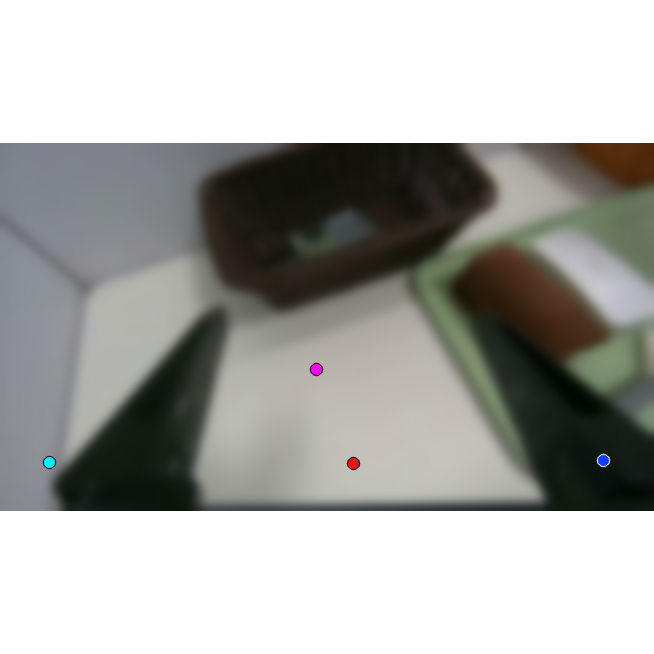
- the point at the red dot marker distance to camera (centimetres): 30.4
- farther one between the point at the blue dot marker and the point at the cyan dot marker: point at the cyan dot marker
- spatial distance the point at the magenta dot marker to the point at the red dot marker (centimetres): 10.4
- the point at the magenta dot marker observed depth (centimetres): 36.1
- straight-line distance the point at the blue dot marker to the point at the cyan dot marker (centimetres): 44.2
